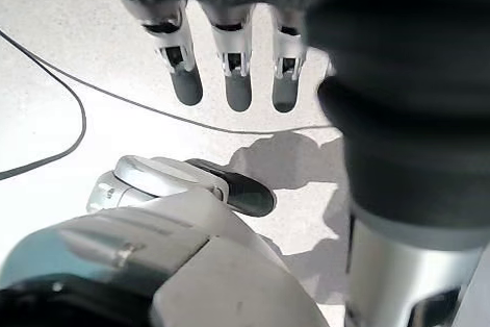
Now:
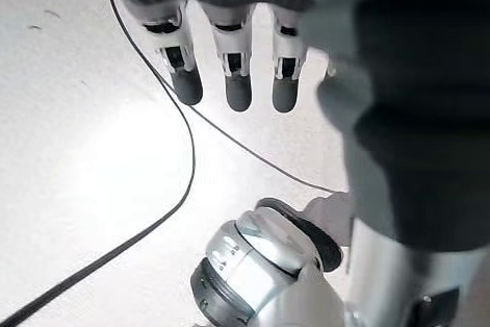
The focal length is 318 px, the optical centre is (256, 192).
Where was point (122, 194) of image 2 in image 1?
[30, 194]
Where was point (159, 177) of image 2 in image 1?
[67, 166]
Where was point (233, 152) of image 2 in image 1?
[139, 120]
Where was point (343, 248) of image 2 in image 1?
[275, 192]
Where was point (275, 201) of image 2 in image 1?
[197, 161]
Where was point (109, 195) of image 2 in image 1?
[17, 199]
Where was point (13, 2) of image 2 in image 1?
out of view
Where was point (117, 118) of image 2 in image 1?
out of view
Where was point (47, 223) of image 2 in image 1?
out of view
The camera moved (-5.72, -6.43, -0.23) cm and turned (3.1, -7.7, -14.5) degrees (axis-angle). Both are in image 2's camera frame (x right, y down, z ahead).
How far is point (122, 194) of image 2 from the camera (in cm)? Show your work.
In image 1: (30, 194)
Lens distortion: too large to triangulate
Depth ≈ 70.7 cm
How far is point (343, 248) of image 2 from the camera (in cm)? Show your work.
In image 1: (275, 192)
Lens distortion: small
Corrected for the turn = (275, 192) rotated by (-3.1, 7.7, 14.5) degrees = (315, 220)
Disparity in x = 315 - 343 = -28 px
Pixels from centre = 315 - 256 = 59 px
Depth = (focal length × move right - pixels from centre × move ahead) / disparity = (318 × (-5.72) - 59 × (-0.23)) / (-28) = (-1818.96 - (-13.57)) / (-28) = -1805.39 / (-28) = 64.5 cm
